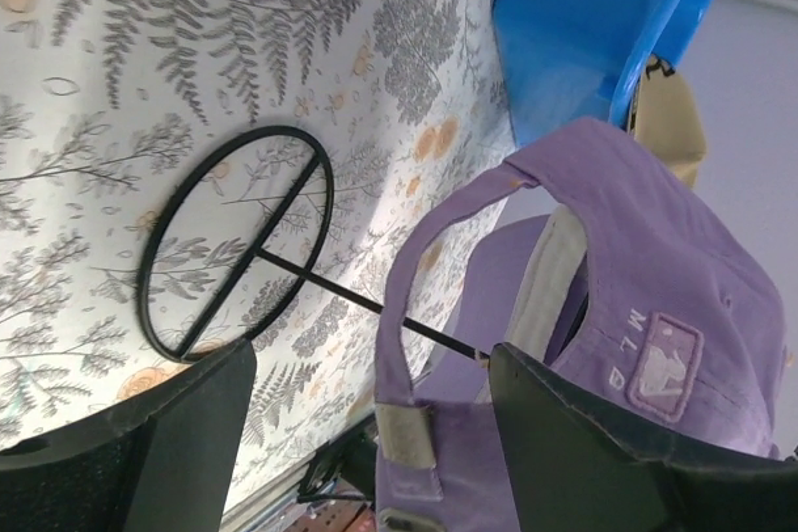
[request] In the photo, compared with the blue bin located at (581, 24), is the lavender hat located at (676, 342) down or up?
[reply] Down
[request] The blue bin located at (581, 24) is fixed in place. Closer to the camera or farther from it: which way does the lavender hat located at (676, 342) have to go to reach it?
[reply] Farther
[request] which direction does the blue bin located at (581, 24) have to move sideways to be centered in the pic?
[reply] Left
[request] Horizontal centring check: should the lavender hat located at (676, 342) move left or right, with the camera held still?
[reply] Left
